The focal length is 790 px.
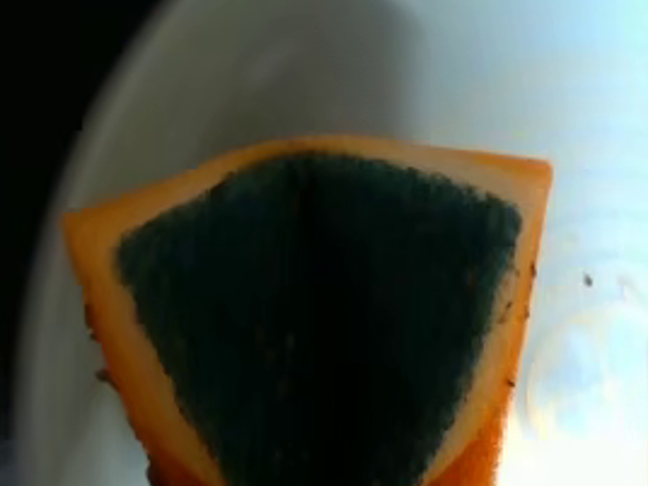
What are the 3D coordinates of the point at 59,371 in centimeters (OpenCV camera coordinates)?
(-4.3, 2.1, 12.8)

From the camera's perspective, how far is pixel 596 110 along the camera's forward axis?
0.445 ft

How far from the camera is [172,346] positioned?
8.4 centimetres

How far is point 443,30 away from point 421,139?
18mm

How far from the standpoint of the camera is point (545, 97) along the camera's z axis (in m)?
0.13

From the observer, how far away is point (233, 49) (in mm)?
127

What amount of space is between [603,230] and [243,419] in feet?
0.27

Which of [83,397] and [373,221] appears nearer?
[373,221]

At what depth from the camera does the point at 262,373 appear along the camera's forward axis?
83 mm

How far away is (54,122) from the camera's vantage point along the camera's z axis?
0.410 ft

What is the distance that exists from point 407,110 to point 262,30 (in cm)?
2.7

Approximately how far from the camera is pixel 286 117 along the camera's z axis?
12.8 centimetres

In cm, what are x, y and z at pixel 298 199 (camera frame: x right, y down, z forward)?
(-0.3, -0.5, 8.9)

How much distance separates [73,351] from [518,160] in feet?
0.27

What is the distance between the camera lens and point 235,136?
0.418 ft

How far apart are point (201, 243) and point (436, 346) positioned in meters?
0.03

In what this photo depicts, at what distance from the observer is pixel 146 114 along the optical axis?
4.95 inches

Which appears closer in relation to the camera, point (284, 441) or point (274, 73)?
point (284, 441)

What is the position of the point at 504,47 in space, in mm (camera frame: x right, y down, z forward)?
(30, -33, 133)

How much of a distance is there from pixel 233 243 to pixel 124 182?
0.04m

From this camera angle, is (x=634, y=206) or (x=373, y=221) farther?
(x=634, y=206)
